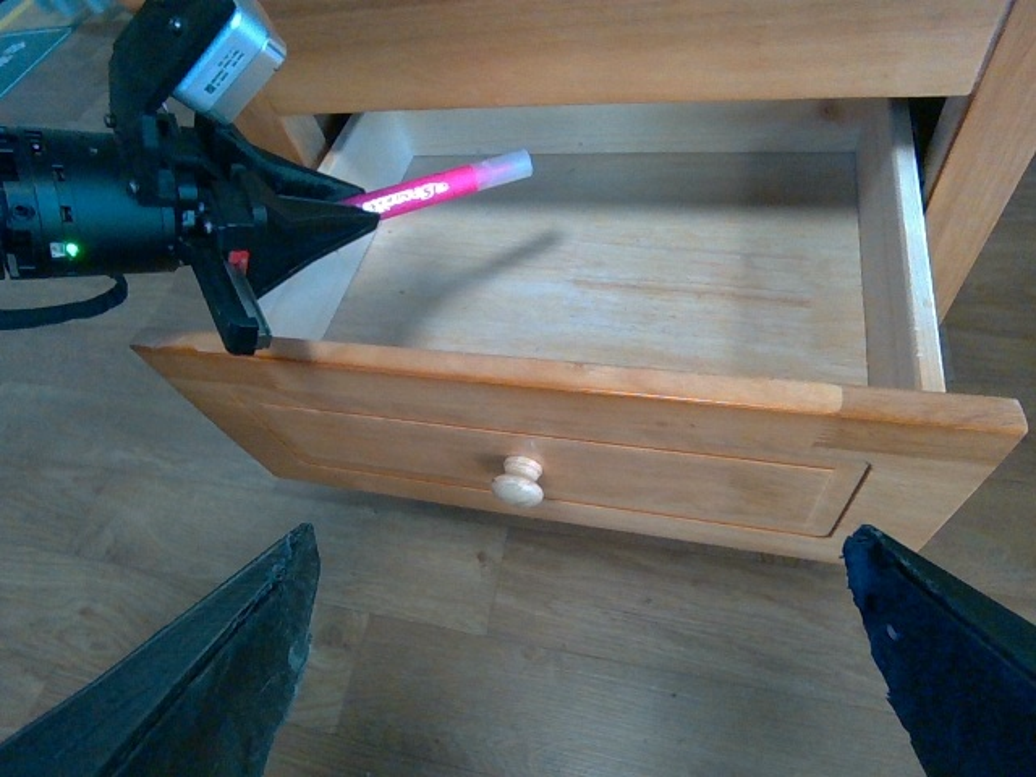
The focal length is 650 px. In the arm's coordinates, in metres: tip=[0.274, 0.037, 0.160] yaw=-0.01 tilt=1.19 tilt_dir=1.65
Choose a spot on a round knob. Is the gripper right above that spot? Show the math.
Round knob: pixel (518, 479)
Going straight down, the gripper lands: below the picture
Error right in the picture ~ -0.042 m
Error up in the picture ~ 0.108 m
Picture right, in the arm's axes = (cos(yaw), sin(yaw)) = (cos(-0.01), sin(-0.01)) = (1.000, -0.010)
Picture up, in the arm's axes = (-sin(yaw), cos(yaw)) = (0.010, 1.000)
Move = error right * picture right + error up * picture up = -0.042 * (1.000, -0.010) + 0.108 * (0.010, 1.000) = (-0.041, 0.108) m
New position = tip + move = (0.274, 0.037) + (-0.041, 0.108) = (0.233, 0.145) m
Distance to move = sqrt((-0.041)**2 + 0.108**2) = 0.116 m
Lined up (within 0.02 m)? 0.116 >= 0.02, so no
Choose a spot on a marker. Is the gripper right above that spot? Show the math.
Marker: pixel (445, 185)
Going straight down, the gripper lands: below the picture
Error right in the picture ~ -0.067 m
Error up in the picture ~ 0.242 m
Picture right, in the arm's axes = (cos(yaw), sin(yaw)) = (cos(-0.01), sin(-0.01)) = (1.000, -0.010)
Picture up, in the arm's axes = (-sin(yaw), cos(yaw)) = (0.010, 1.000)
Move = error right * picture right + error up * picture up = -0.067 * (1.000, -0.010) + 0.242 * (0.010, 1.000) = (-0.065, 0.243) m
New position = tip + move = (0.274, 0.037) + (-0.065, 0.243) = (0.209, 0.280) m
Distance to move = sqrt((-0.065)**2 + 0.243**2) = 0.252 m
Lined up (within 0.02 m)? 0.252 >= 0.02, so no
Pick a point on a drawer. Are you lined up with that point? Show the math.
Drawer: pixel (648, 275)
Going straight down, the gripper lands: below the picture
Error right in the picture ~ 0.032 m
Error up in the picture ~ 0.268 m
Picture right, in the arm's axes = (cos(yaw), sin(yaw)) = (cos(-0.01), sin(-0.01)) = (1.000, -0.010)
Picture up, in the arm's axes = (-sin(yaw), cos(yaw)) = (0.010, 1.000)
Move = error right * picture right + error up * picture up = 0.032 * (1.000, -0.010) + 0.268 * (0.010, 1.000) = (0.035, 0.268) m
New position = tip + move = (0.274, 0.037) + (0.035, 0.268) = (0.309, 0.305) m
Distance to move = sqrt(0.035**2 + 0.268**2) = 0.270 m
Lined up (within 0.02 m)? 0.270 >= 0.02, so no
